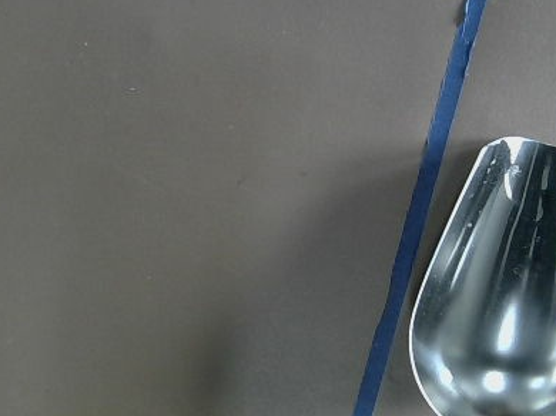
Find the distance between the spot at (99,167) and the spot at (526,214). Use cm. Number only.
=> 21.5
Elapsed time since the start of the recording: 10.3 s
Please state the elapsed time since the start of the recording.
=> 10.3 s
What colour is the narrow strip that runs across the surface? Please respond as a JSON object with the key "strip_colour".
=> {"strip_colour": "blue"}
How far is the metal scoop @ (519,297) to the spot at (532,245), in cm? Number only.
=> 2.5
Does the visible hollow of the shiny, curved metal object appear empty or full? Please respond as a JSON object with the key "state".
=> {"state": "empty"}
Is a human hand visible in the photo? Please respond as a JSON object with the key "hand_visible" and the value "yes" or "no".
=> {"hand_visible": "no"}
